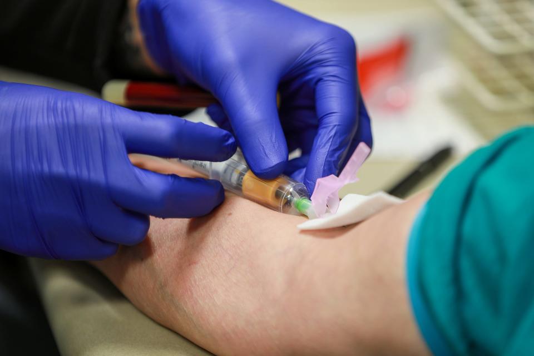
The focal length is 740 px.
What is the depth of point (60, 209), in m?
0.36
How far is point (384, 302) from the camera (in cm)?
28.8
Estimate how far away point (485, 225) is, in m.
0.27
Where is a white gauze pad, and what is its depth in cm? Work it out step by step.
Location: (352, 211)
Edges: (298, 229), (401, 199)
Size in the image = √((401 - 298)² + (229 - 199)²) = 107 px
Real size ≈ 4.6 cm
Distance = focal length · real size / size in the image = 740 · 4.6 / 107 = 31.8 cm
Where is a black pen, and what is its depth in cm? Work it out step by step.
Location: (420, 172)
Edges: (391, 194), (451, 147)
Size in the image = √((451 - 391)² + (194 - 147)²) = 76 px
Real size ≈ 5.2 cm
Distance = focal length · real size / size in the image = 740 · 5.2 / 76 = 50.6 cm
